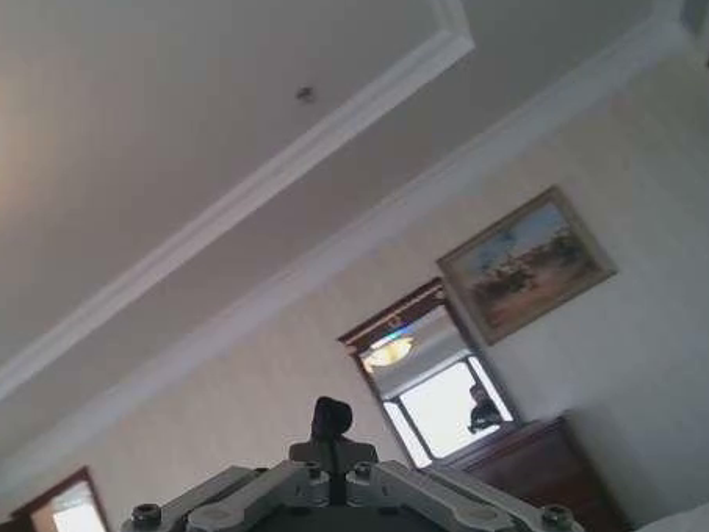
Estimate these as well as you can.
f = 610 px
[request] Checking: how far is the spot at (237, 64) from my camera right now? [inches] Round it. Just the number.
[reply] 95
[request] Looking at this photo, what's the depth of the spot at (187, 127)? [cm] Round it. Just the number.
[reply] 257
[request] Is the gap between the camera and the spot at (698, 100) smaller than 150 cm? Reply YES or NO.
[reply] NO
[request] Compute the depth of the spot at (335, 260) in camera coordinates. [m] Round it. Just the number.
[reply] 4.01
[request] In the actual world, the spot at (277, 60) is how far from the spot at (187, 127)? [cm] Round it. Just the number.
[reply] 47
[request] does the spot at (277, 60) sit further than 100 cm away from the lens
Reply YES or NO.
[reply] YES
